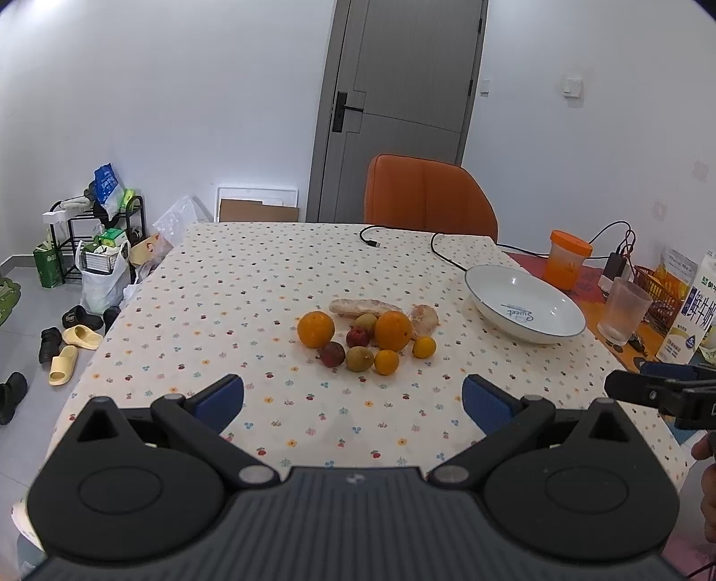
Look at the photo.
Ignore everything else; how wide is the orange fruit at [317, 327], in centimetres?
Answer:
3.8 centimetres.
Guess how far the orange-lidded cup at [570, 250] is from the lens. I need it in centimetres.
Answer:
57.8 centimetres.
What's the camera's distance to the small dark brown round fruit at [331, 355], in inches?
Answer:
12.6 inches.
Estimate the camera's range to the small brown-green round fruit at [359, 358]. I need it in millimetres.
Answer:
317 millimetres.
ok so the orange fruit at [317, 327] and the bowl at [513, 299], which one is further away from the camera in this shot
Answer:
The bowl.
